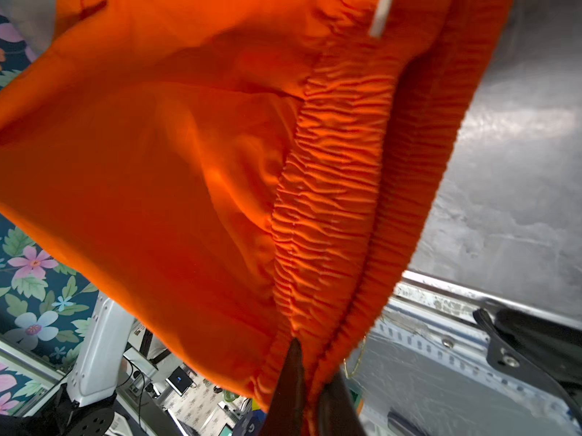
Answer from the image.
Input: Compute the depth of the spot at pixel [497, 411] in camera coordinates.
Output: Approx. 245 millimetres
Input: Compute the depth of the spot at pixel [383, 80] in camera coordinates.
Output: Approx. 80 millimetres
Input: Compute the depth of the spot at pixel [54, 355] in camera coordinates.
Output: Approx. 671 millimetres
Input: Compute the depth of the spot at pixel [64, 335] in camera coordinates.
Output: Approx. 680 millimetres
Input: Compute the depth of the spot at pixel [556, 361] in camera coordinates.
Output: Approx. 157 millimetres
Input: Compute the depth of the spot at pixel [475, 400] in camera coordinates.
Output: Approx. 259 millimetres
